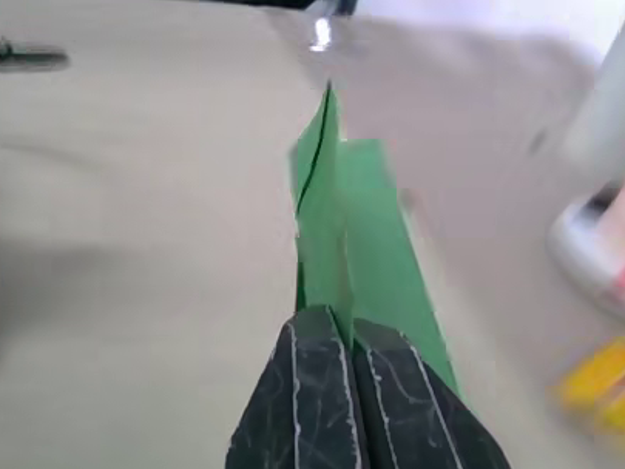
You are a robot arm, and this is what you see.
the spot at (619, 401) depth value	26 cm
the spot at (286, 358) depth (from camera)	7 cm
estimated depth of the spot at (111, 258)	26 cm
the spot at (540, 446) distance to camera	24 cm
the spot at (395, 415) distance to camera	7 cm
nearer the camera, the spot at (406, 369) or the spot at (601, 249)	the spot at (406, 369)
the spot at (601, 249) ↔ the spot at (395, 415) distance	34 cm
